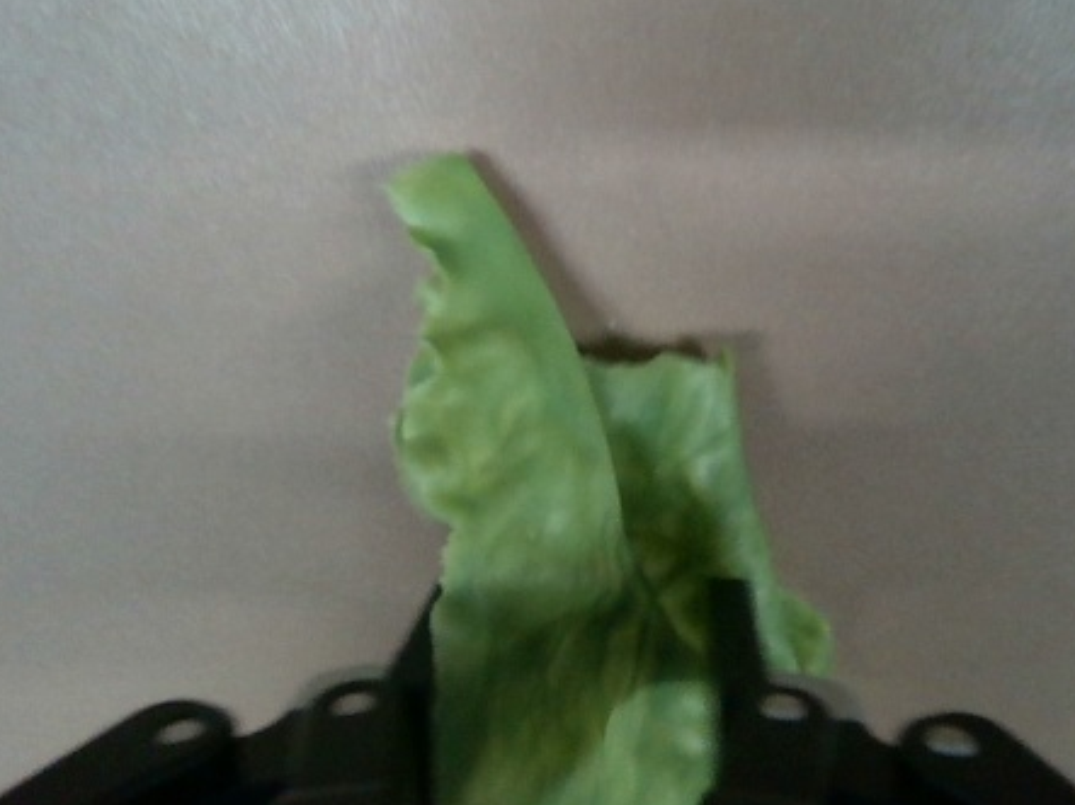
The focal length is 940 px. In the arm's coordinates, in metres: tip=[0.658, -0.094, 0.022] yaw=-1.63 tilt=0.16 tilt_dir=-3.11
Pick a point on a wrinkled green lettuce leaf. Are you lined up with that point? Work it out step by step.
Wrinkled green lettuce leaf: pixel (559, 558)
Going straight down, the gripper lands at: (591, 656)
Offset right in the picture ≈ -0.003 m
Offset up in the picture ≈ 0.026 m
Picture right, in the arm's axes = (cos(yaw), sin(yaw)) = (cos(-1.63), sin(-1.63)) = (-0.059, -0.998)
Picture up, in the arm's axes = (-sin(yaw), cos(yaw)) = (0.998, -0.059)
Move = offset right × picture right + offset up × picture up = -0.003 × (-0.059, -0.998) + 0.026 × (0.998, -0.059) = (0.026, 0.001) m
Goal = tip + move = (0.658, -0.094) + (0.026, 0.001) = (0.684, -0.093) m
Distance to move = √(0.026² + 0.001²) = 0.026 m
Lined up (within 0.02 m)? 0.026 ≥ 0.02, so no
